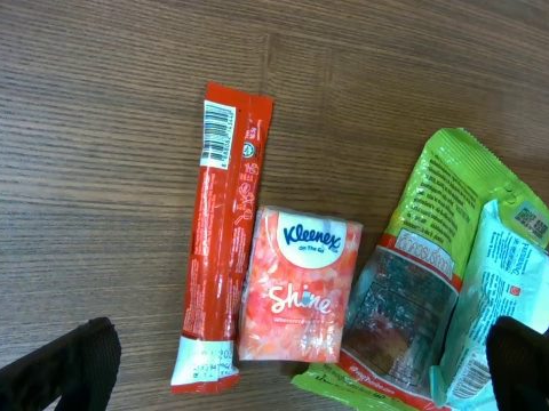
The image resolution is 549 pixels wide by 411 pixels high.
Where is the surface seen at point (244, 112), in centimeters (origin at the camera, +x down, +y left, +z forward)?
(-4.7, 1.5, 19.1)

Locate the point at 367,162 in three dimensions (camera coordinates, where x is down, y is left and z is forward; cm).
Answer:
(-2.6, -5.6, 21.9)

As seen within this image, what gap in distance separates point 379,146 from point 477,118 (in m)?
0.081

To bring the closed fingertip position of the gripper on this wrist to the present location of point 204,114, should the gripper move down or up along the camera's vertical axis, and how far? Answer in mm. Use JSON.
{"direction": "up", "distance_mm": 79}

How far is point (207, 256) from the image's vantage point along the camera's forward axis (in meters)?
0.184

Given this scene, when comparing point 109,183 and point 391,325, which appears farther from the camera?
point 391,325

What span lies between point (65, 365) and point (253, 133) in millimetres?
137

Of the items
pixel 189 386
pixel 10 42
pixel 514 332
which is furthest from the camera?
pixel 189 386

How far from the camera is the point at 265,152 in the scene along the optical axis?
0.659ft

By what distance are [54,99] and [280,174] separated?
0.110 metres

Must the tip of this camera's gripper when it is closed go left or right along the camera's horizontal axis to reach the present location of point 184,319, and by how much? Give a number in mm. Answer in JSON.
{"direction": "left", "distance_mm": 51}

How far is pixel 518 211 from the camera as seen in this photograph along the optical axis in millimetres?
245

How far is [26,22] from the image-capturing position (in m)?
0.167

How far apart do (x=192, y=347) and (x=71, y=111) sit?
0.403 feet

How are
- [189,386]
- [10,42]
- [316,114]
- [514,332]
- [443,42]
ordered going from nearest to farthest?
[514,332] < [10,42] < [189,386] < [316,114] < [443,42]

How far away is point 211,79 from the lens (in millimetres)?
190

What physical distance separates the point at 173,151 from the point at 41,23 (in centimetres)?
7.5

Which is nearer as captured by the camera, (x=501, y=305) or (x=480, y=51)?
(x=501, y=305)

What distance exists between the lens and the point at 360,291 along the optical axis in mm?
208

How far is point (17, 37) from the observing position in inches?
6.54

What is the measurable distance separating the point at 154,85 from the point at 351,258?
0.422 feet

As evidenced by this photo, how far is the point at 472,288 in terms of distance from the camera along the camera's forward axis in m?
0.204

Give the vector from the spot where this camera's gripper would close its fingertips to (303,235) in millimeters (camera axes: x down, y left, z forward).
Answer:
(-19, -7, 84)

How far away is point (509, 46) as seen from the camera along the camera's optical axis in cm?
24.5

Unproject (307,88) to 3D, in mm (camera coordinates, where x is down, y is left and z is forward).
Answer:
(-65, -18, 205)

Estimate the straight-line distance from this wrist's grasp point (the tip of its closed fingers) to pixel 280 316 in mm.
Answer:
87

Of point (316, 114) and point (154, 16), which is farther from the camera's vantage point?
point (316, 114)
